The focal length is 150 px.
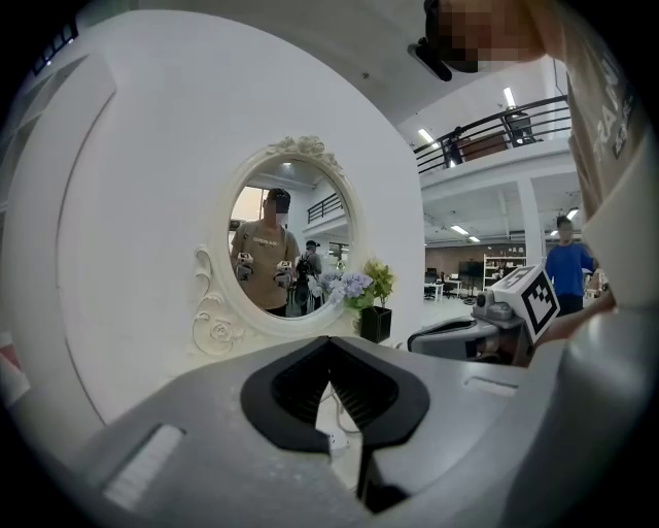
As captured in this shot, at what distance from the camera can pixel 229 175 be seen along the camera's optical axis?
0.38 metres

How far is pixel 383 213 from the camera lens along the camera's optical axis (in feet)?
2.38

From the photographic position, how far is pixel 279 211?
50.6cm

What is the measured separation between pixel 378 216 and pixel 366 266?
0.27 meters

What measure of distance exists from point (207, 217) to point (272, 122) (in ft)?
1.37

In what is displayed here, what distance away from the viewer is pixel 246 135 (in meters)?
0.40

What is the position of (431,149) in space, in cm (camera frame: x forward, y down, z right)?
(278.1, -265.0, 241.5)

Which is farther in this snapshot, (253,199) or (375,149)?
(375,149)

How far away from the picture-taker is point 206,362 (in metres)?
0.34

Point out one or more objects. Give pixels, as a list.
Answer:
- mirror [288, 248]

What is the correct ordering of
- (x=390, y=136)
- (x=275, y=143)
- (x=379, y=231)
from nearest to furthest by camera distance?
1. (x=275, y=143)
2. (x=379, y=231)
3. (x=390, y=136)

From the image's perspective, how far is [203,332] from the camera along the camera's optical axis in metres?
0.34

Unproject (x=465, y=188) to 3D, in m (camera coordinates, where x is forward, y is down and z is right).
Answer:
(2.111, -1.326, 2.469)

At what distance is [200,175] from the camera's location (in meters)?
0.35

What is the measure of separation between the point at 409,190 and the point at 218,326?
1.21 m

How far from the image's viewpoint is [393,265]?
762 mm

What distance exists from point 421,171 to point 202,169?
4118mm

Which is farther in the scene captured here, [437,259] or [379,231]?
[437,259]
